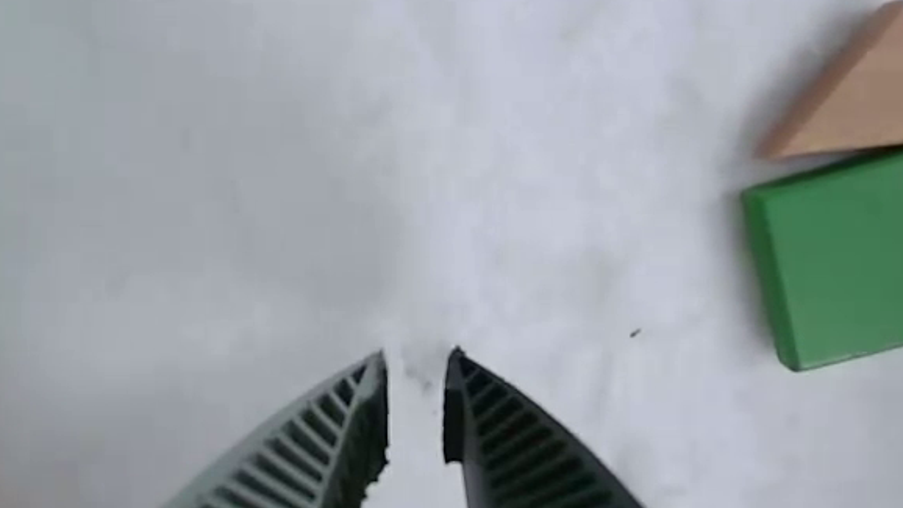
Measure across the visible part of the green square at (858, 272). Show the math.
True span ≈ 3.4 cm
Edges: (832, 167), (878, 351)
Span in pixels = √((878 - 832)² + (351 - 167)²) = 190 px
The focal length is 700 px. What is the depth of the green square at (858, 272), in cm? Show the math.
Distance from the camera = focal length · true span / span in pixels = 700 · 3.4 / 190 = 12.5 cm
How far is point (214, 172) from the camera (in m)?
0.136
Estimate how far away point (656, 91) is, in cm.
12.7
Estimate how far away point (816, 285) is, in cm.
12.3
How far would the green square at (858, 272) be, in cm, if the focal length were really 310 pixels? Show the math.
Distance from the camera = focal length · true span / span in pixels = 310 · 3.4 / 190 = 5.5 cm
